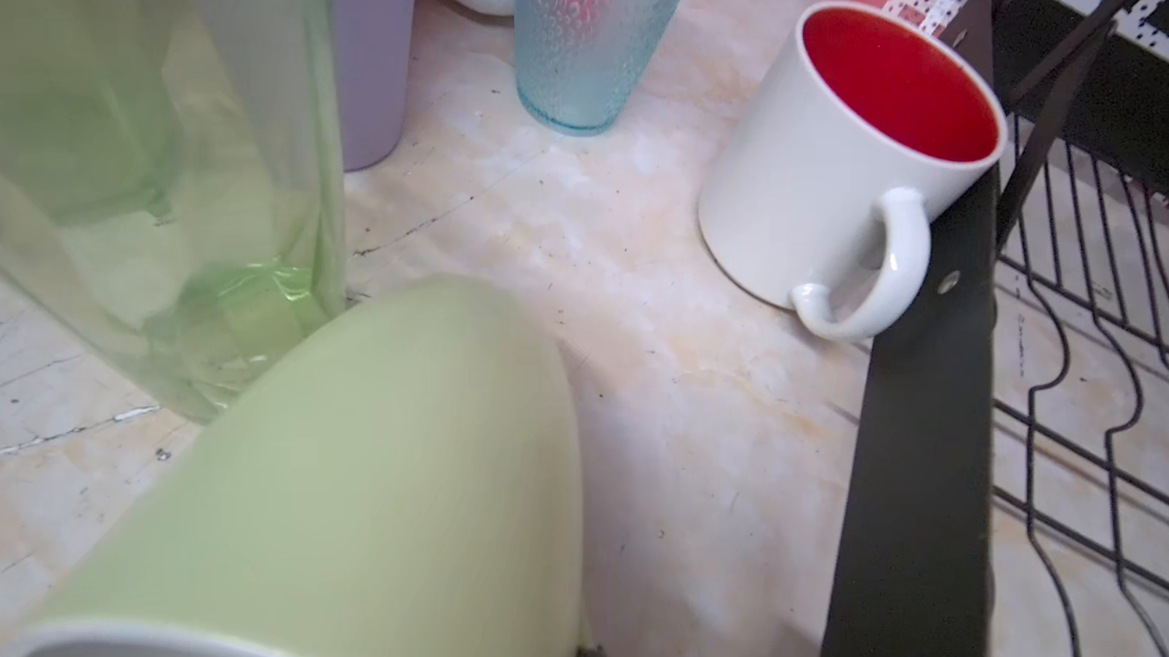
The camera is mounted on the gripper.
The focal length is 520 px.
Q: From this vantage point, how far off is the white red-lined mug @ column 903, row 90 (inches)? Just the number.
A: 9
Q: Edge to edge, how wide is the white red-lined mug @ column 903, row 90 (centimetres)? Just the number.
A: 8
